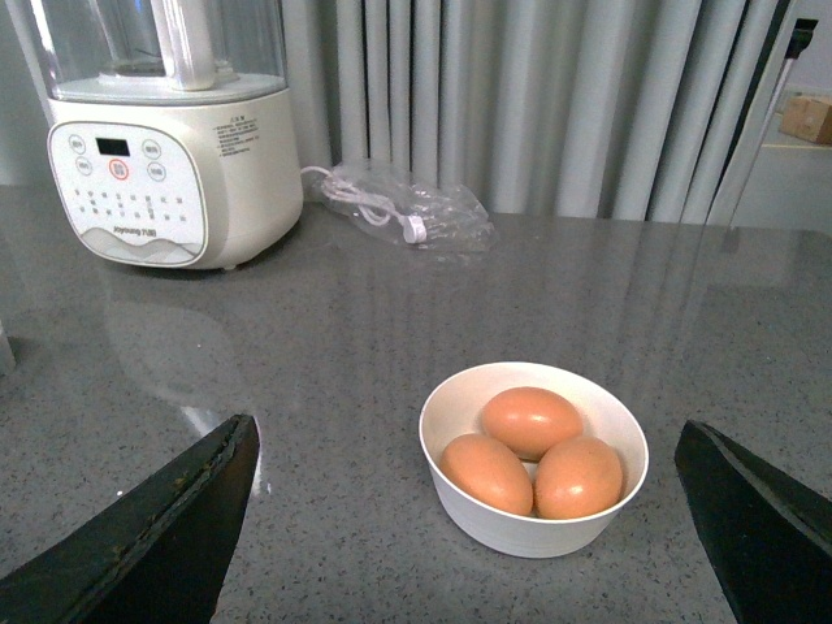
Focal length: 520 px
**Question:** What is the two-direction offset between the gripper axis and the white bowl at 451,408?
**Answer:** 12 mm to the right, then 129 mm down

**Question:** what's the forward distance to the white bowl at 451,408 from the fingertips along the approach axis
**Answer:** 161 mm

